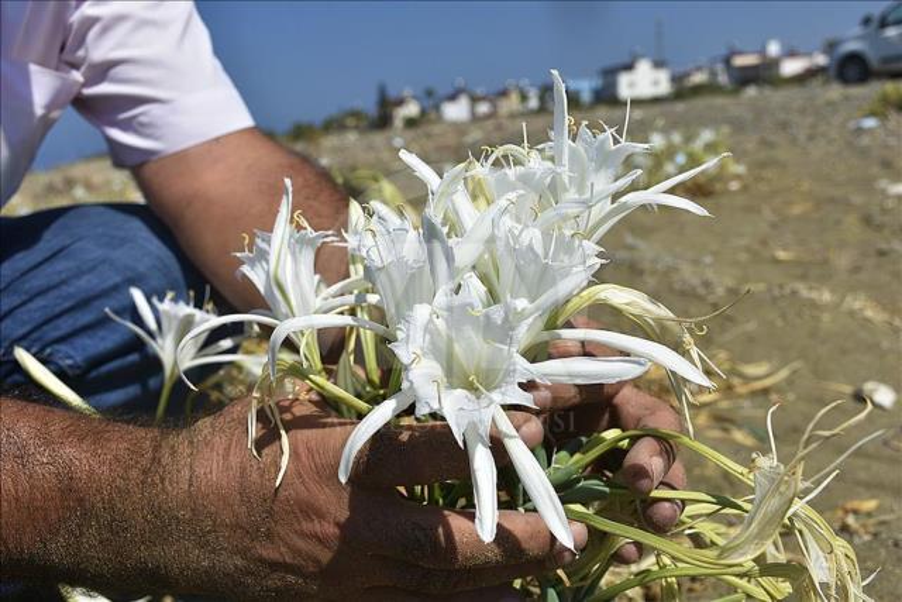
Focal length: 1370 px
Give me the width of the flower cluster @ (475, 292), please. In centimetres, please. Number only. -> 30.1
